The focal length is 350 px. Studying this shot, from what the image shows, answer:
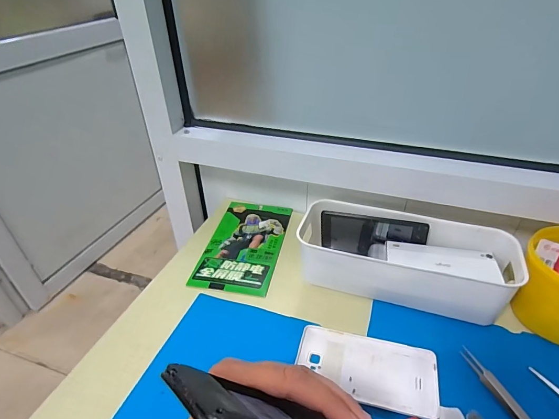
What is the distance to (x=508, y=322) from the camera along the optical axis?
0.399m

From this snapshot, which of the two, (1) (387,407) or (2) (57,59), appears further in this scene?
(2) (57,59)

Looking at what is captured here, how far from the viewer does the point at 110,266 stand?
1.534 meters

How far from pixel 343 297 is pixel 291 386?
236 millimetres

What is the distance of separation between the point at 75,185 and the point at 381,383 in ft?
4.696

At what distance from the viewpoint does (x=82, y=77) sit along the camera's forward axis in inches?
52.79

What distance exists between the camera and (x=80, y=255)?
4.801 ft

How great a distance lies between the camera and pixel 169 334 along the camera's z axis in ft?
1.316

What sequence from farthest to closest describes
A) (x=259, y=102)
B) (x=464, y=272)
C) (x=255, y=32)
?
(x=259, y=102), (x=255, y=32), (x=464, y=272)

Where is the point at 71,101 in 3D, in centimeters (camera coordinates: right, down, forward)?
(-76.8, -39.8, 133.4)

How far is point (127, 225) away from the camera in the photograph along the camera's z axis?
1626 millimetres

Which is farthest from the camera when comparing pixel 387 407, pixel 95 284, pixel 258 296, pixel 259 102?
pixel 95 284

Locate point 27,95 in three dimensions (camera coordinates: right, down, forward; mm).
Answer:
(-829, -374, 1193)

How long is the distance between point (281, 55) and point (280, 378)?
0.736 meters

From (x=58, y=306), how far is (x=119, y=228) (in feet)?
1.308

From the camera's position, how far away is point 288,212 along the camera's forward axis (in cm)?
58.2

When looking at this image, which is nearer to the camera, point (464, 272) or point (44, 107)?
point (464, 272)

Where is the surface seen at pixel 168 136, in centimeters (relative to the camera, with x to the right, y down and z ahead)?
(-16.8, -11.0, 54.1)

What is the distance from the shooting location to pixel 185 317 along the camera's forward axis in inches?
16.54

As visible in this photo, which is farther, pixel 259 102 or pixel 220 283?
pixel 259 102

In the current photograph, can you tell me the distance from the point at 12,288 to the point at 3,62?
764 mm

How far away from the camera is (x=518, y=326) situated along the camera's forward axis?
0.395 m

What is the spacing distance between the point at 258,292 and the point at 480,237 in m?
0.283
